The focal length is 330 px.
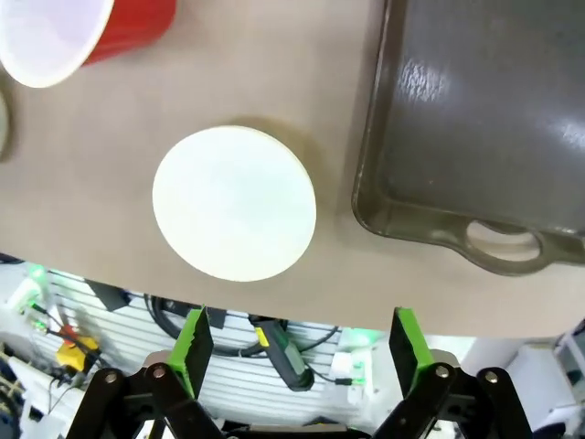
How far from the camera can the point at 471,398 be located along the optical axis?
0.290ft

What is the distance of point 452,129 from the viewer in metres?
0.220

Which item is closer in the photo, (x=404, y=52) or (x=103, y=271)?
(x=404, y=52)

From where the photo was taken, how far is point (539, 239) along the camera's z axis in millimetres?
248

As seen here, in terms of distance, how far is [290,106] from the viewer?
230mm

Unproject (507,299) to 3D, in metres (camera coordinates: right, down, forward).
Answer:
(0.227, 0.077, 0.294)

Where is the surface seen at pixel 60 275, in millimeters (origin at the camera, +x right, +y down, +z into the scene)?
(-464, 98, 543)

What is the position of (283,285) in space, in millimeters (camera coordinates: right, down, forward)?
(-9, 55, 307)

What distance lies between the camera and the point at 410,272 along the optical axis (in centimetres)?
28.7

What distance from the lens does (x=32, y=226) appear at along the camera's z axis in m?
0.308

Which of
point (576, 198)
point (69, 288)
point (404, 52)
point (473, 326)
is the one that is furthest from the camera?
point (69, 288)

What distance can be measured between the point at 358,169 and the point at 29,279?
27.17 inches

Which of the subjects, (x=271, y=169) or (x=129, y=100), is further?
(x=129, y=100)

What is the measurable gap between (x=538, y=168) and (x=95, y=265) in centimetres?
44.9

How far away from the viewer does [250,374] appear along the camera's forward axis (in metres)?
0.608

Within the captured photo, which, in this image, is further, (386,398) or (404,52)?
(386,398)

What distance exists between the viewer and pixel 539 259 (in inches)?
9.38

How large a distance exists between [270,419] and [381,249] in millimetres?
621

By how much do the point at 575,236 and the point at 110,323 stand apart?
30.22 inches

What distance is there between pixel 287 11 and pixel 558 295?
39.5 cm

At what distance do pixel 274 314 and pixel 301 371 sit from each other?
25.9cm

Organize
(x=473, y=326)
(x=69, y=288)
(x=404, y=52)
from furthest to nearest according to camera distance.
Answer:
(x=69, y=288) > (x=473, y=326) > (x=404, y=52)

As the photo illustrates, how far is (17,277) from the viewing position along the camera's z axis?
0.511 metres
